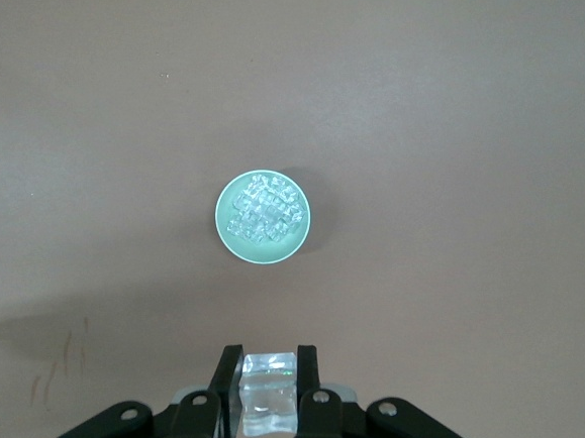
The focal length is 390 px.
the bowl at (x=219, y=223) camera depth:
562 mm
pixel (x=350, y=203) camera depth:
596 mm
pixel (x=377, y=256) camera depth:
608 mm
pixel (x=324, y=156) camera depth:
587 mm
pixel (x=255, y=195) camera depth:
574 mm
